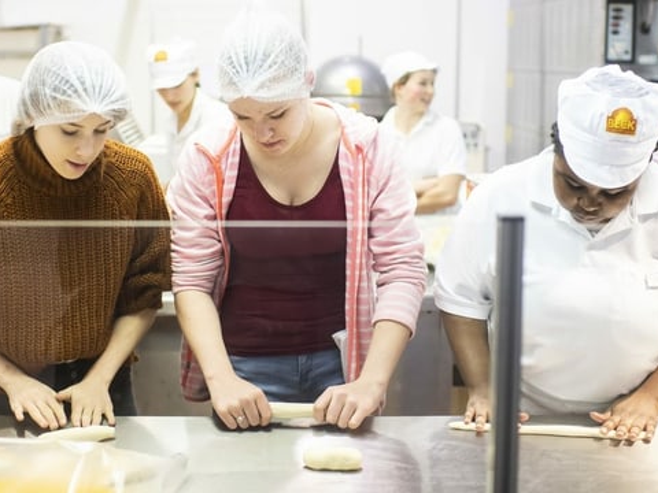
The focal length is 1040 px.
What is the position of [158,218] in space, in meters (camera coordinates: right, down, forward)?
(-0.23, -0.04, 1.38)

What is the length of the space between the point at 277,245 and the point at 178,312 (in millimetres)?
224

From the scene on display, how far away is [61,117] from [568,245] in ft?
2.15

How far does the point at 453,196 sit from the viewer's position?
3080 mm

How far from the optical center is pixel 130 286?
136 cm

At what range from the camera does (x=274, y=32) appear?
1.49 meters

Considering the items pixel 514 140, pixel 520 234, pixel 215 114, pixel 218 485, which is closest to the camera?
pixel 520 234

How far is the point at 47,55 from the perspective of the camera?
138cm

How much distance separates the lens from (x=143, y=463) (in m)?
1.20

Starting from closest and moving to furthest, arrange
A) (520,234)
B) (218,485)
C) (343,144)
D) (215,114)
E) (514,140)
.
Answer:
1. (520,234)
2. (218,485)
3. (343,144)
4. (215,114)
5. (514,140)

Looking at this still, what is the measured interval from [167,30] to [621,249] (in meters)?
3.11

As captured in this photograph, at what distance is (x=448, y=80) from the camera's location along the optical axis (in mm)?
4343

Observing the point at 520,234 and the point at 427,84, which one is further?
the point at 427,84

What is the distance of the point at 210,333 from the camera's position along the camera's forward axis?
1369 millimetres

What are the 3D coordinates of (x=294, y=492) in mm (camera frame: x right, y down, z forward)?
(-38, 271, 1147)

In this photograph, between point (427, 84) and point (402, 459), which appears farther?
point (427, 84)

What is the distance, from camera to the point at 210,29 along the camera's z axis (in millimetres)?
4099

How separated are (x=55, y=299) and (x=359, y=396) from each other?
0.40 m

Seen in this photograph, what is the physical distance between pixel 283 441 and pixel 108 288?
0.99ft

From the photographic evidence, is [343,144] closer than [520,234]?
No

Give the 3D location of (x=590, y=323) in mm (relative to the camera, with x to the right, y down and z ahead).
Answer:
(326, 97, 1305)

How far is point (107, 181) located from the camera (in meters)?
1.35

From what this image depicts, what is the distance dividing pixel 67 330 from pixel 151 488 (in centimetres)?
26
